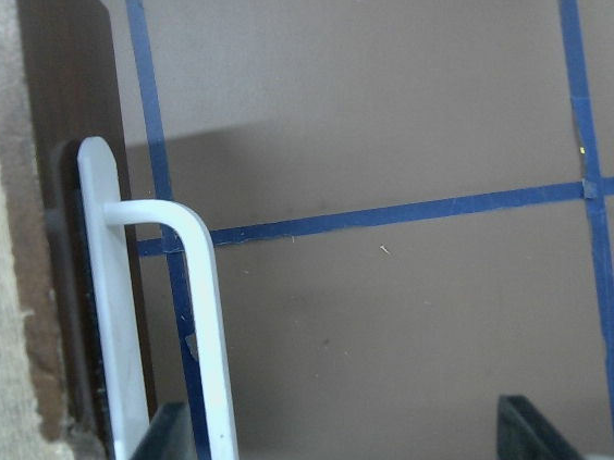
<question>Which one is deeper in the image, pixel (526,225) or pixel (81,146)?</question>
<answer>pixel (526,225)</answer>
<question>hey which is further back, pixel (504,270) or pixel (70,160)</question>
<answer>pixel (504,270)</answer>
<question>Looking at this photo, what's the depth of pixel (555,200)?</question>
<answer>11.0 inches</answer>
